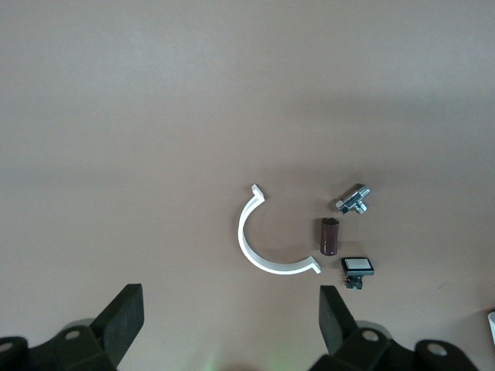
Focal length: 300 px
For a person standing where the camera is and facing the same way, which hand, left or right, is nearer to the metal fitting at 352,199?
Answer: right
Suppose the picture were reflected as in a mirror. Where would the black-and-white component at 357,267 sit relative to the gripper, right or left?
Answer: left
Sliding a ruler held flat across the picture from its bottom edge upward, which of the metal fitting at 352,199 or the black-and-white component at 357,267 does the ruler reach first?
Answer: the black-and-white component
